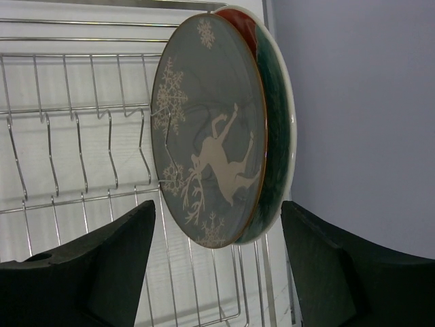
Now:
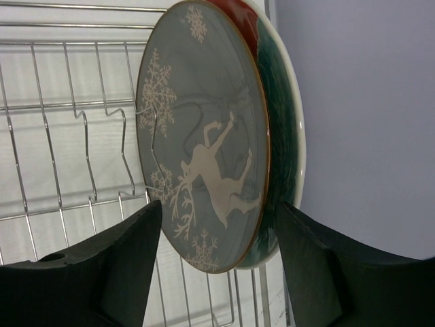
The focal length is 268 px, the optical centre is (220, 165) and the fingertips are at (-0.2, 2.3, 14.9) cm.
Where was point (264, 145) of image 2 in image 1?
[263, 125]
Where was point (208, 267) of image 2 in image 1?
[216, 243]
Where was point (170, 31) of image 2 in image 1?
[182, 42]
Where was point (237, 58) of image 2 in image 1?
[240, 57]
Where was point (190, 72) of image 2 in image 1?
[200, 74]
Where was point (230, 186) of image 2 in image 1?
[235, 168]
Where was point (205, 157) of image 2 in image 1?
[213, 147]
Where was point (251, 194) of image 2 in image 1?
[253, 170]
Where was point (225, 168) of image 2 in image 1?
[231, 154]
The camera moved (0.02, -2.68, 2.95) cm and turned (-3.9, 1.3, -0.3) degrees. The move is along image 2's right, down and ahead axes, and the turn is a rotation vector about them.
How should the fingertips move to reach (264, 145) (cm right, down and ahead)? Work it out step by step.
Match in image 1: (263, 125)
Lens distortion: small
Without the rotation = (263, 125) rotated by (3.9, -1.3, 0.3) degrees = (258, 107)
Parallax in y = 107 - 145 = -38 px
Pixels from centre = 107 - 165 = -58 px
Depth = (focal length × move down - pixels from centre × move ahead) / parallax = (268 × (-2.68) - (-58) × 2.95) / (-38) = (-718.24 - (-171.1)) / (-38) = -547.14 / (-38) = 14.4 cm
Right of the camera = (x - centre x) × depth / focal length = (264 - 220) × 14.4 / 268 = 2.4 cm
Down from the camera = (y - centre y) × depth / focal length = (145 - 165) × 14.4 / 268 = -1.1 cm
From the fingertips = (right, down, depth) - fingertips = (2.4, -1.1, 14.4) - (-0.2, 2.3, 14.9) = (2.6, -3.4, -0.5) cm
Between the fingers? no
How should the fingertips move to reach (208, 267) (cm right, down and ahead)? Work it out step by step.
Match in image 1: (216, 243)
Lens distortion: small
Without the rotation = (216, 243) rotated by (3.9, -1.3, 0.3) degrees = (210, 224)
Parallax in y = 224 - 267 = -43 px
Pixels from centre = 224 - 165 = 59 px
Depth = (focal length × move down - pixels from centre × move ahead) / parallax = (268 × (-2.68) - 59 × 2.95) / (-43) = (-718.24 - 174.05) / (-43) = -892.29 / (-43) = 20.8 cm
Right of the camera = (x - centre x) × depth / focal length = (208 - 220) × 20.8 / 268 = -0.9 cm
Down from the camera = (y - centre y) × depth / focal length = (267 - 165) × 20.8 / 268 = 7.9 cm
From the fingertips = (right, down, depth) - fingertips = (-0.9, 7.9, 20.8) - (-0.2, 2.3, 14.9) = (-0.7, 5.6, 5.9) cm
Between the fingers? no
